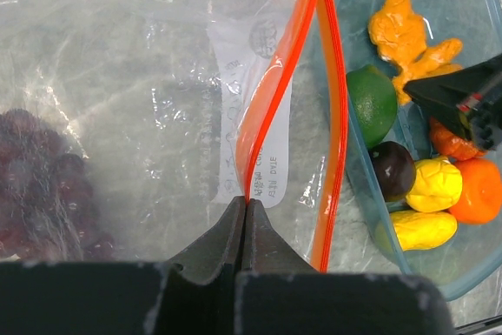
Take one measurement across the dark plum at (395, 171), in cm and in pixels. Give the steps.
Physical span ~ 6.3 cm
Opposite edges: (385, 141), (404, 197)
Span in the image = sqrt((404 - 385)**2 + (197 - 141)**2) = 59 px
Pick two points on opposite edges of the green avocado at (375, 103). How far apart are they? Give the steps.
Physical span ~ 7.4 cm
Opposite edges: (363, 67), (386, 134)
Span in the image = sqrt((386 - 363)**2 + (134 - 67)**2) = 71 px
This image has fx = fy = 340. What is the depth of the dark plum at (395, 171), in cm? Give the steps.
Depth = focal length * physical span / span in the image = 340 * 6.3 / 59 = 36.3 cm
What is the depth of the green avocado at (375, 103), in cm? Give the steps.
Depth = focal length * physical span / span in the image = 340 * 7.4 / 71 = 35.4 cm
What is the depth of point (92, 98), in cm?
28.7
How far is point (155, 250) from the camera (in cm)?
31.0
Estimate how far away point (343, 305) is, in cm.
3.1
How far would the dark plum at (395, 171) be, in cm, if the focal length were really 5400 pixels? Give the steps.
Depth = focal length * physical span / span in the image = 5400 * 6.3 / 59 = 576.6 cm
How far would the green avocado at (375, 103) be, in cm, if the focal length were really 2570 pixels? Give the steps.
Depth = focal length * physical span / span in the image = 2570 * 7.4 / 71 = 267.9 cm
